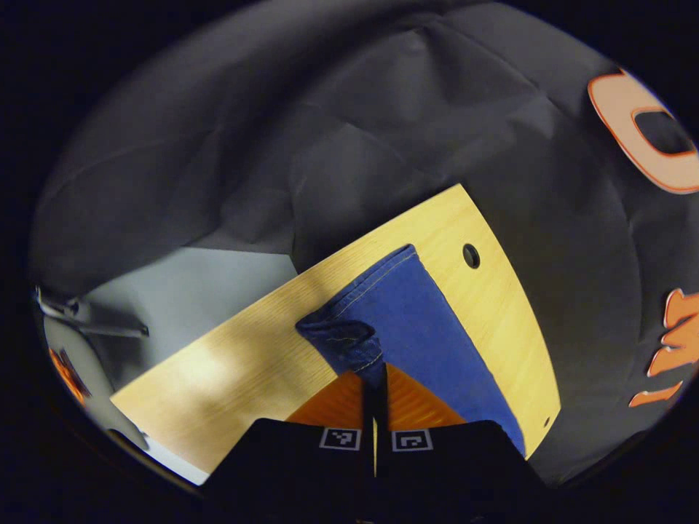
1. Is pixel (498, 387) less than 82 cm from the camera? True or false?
true
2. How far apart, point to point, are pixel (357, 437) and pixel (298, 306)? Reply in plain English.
19.2 cm
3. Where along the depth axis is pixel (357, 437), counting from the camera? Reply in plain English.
I'd say 5.9 cm.
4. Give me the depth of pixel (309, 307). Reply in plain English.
About 24.7 cm from the camera.
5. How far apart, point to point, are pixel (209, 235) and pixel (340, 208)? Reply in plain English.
My estimate is 56.2 cm.
